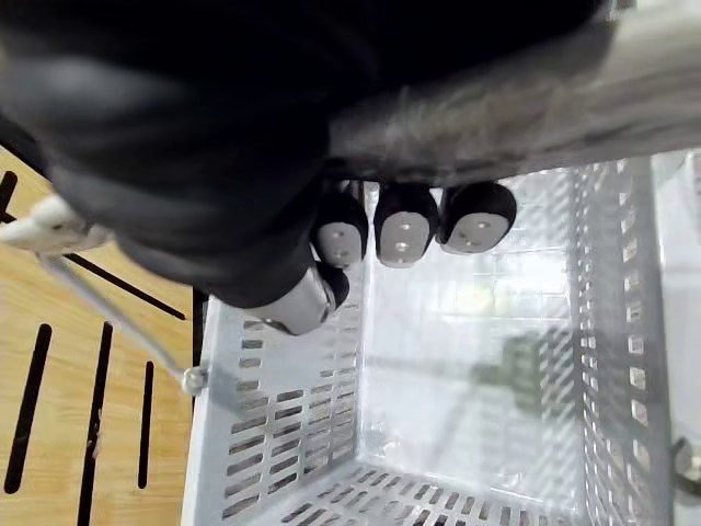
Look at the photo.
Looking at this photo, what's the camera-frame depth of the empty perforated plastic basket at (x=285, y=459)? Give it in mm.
about 249 mm
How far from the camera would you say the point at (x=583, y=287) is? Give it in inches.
about 10.3 in
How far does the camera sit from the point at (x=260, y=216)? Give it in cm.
about 6.0 cm
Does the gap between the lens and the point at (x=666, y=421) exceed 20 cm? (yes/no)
no
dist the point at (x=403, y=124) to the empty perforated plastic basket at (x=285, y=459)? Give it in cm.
about 25.5 cm
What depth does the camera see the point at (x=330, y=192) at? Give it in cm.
about 8.9 cm
